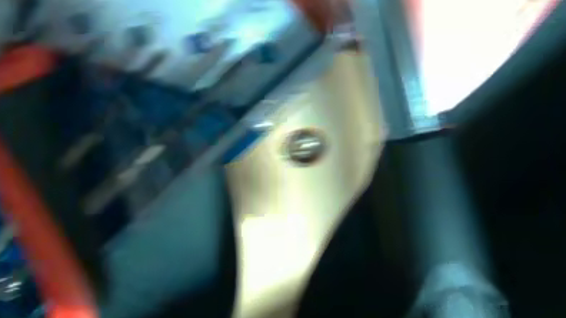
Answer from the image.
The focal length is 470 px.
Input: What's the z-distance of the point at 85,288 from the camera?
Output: The point at 85,288 lies at roughly 3.7in from the camera.
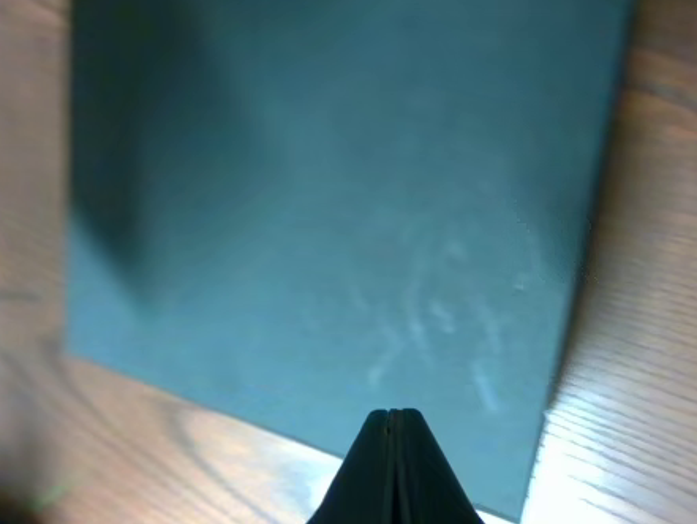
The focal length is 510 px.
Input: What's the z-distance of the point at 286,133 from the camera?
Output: The point at 286,133 lies at roughly 6.6in from the camera.
